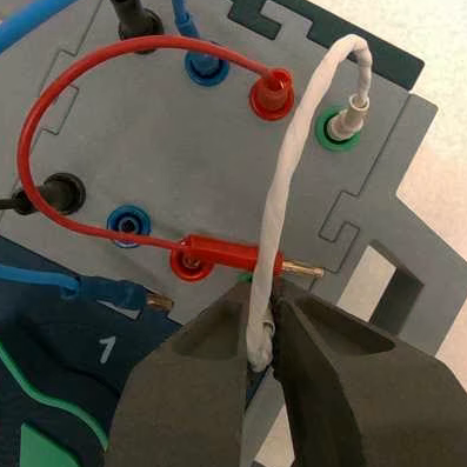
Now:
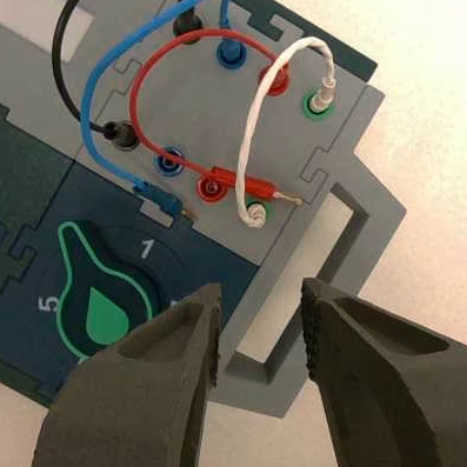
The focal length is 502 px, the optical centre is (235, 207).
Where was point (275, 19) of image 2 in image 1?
[269, 7]
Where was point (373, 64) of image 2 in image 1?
[418, 63]
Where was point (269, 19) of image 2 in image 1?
[260, 7]
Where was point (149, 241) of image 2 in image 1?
[110, 339]
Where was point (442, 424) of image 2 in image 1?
on the gripper
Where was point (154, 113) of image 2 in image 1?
[100, 157]
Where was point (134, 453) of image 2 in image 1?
on the gripper
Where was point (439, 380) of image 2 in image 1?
on the gripper
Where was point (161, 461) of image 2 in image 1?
on the gripper
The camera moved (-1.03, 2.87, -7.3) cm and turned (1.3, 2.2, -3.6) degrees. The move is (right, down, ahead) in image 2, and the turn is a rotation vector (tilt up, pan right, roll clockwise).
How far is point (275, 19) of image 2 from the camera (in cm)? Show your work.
In image 1: (269, 7)
Lens distortion: small
Without the rotation = (269, 7) rotated by (-1.3, -2.2, 3.6) degrees = (261, 22)
Shift in x = 261 − 275 = -14 px
Pixels from centre = 261 − 235 = 26 px
Depth = (focal length × move right − pixels from centre × move ahead) / shift = (502 × (-1.03) − 26 × (-7.3)) / (-14) = (-517.06 − (-189.8)) / (-14) = -327.26 / (-14) = 23.4 cm
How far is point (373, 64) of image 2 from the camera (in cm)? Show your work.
In image 1: (418, 63)
Lens distortion: small
Without the rotation = (418, 63) rotated by (-1.3, -2.2, 3.6) degrees = (404, 88)
Shift in x = 404 − 373 = 31 px
Pixels from centre = 404 − 235 = 169 px
Depth = (focal length × move right − pixels from centre × move ahead) / shift = (502 × (-1.03) − 169 × (-7.3)) / 31 = (-517.06 − (-1233.7)) / 31 = 716.64 / 31 = 23.1 cm
